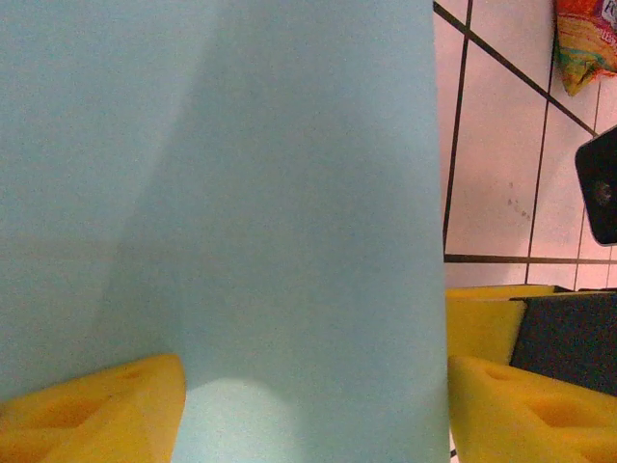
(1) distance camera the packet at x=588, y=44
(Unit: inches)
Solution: roughly 8 in
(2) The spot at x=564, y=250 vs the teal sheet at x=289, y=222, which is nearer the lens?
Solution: the teal sheet at x=289, y=222
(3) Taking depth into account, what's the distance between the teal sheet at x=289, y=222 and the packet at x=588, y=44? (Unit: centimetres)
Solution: roughly 23 cm
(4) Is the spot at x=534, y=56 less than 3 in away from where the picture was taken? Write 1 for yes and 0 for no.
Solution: 0
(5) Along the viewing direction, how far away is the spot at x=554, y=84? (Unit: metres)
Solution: roughly 0.24 m
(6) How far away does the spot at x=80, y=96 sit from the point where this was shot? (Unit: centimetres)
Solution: roughly 8 cm
